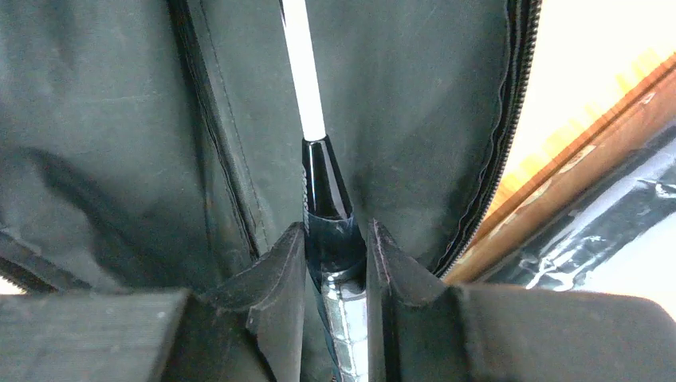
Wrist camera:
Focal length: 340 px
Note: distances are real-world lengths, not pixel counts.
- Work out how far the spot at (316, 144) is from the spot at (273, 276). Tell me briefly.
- approx 5.0 centimeters
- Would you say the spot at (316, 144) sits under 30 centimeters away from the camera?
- Yep.
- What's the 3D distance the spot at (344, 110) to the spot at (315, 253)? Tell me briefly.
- Best guess: 10.0 centimeters.
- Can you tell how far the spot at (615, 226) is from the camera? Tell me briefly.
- 19.5 centimeters from the camera.
